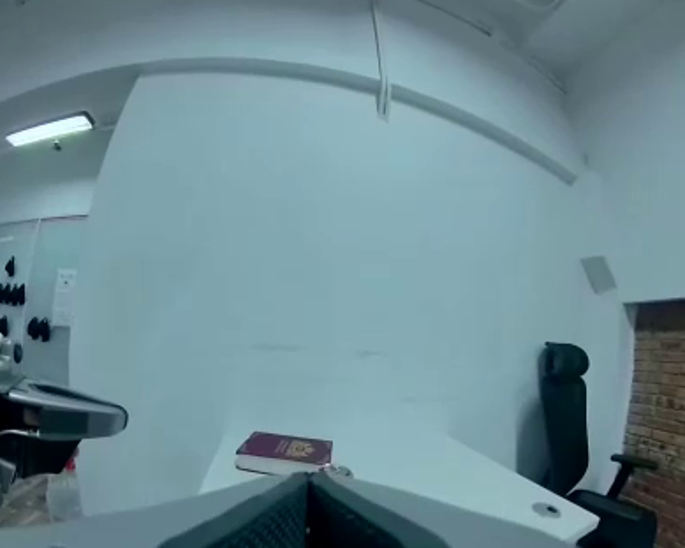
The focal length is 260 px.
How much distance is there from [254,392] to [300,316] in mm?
282

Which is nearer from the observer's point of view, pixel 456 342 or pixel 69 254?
pixel 456 342

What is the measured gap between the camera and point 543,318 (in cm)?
113.0

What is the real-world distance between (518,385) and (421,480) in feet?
2.509

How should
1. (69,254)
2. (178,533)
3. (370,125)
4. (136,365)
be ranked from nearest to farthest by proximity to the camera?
(178,533) < (136,365) < (370,125) < (69,254)

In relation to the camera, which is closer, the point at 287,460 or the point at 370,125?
the point at 287,460

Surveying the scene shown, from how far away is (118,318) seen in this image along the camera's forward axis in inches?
26.60

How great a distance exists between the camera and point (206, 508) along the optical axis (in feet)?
0.185

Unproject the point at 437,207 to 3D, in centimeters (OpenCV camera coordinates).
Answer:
(37.6, -27.2, 107.3)

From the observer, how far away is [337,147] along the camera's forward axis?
101.6 cm

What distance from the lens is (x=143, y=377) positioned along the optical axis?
25.65 inches

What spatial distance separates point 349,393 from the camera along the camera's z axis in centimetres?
81.0

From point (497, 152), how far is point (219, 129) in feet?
4.168

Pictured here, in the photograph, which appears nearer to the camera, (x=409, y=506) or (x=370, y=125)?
(x=409, y=506)

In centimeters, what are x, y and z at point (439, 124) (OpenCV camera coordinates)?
(44.9, -70.3, 120.5)

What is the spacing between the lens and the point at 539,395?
104.2 cm

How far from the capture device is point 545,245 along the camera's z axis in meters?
1.234

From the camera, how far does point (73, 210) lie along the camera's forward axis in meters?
2.165

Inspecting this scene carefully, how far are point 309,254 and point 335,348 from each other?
0.318m

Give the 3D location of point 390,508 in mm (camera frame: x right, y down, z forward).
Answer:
(18, 74, 65)

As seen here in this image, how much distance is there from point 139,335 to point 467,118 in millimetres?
1654

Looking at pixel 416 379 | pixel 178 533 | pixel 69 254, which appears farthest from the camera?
pixel 69 254

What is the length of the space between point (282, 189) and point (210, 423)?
0.814 m
